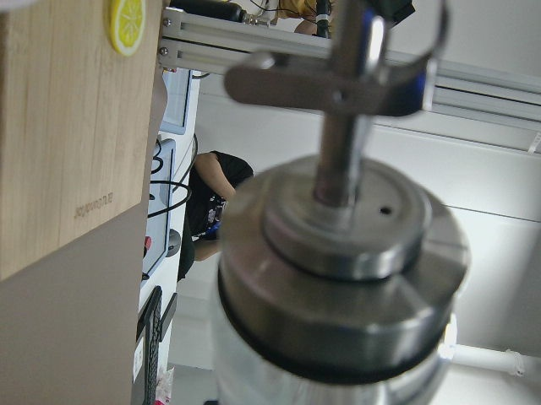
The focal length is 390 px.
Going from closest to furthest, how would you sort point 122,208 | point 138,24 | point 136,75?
1. point 138,24
2. point 136,75
3. point 122,208

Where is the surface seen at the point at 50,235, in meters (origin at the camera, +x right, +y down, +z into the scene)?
(-0.162, 0.025, 0.286)

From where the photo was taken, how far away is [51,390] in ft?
1.191

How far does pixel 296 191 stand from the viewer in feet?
0.536

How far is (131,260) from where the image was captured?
519mm

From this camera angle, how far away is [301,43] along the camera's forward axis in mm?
477

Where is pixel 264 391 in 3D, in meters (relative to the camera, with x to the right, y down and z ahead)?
(-0.003, 0.082, 0.168)

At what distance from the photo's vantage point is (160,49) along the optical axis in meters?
0.470

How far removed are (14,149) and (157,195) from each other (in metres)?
0.615

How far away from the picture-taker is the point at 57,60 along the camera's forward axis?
256mm

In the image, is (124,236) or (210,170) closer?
(124,236)

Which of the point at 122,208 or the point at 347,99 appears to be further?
the point at 122,208

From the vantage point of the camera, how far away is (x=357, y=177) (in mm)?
152

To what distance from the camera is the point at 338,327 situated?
0.130 meters

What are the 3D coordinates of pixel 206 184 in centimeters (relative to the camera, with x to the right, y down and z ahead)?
(-30.4, -8.0, 183.2)

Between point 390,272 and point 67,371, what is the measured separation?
381mm

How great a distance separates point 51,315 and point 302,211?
0.293 meters

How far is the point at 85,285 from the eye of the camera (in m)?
0.397

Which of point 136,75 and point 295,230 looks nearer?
point 295,230

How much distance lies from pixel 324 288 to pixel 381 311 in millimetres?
21

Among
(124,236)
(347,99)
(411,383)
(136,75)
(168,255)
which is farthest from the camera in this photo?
(168,255)

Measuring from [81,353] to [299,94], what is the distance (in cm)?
40.4

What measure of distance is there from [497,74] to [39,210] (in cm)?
50.5
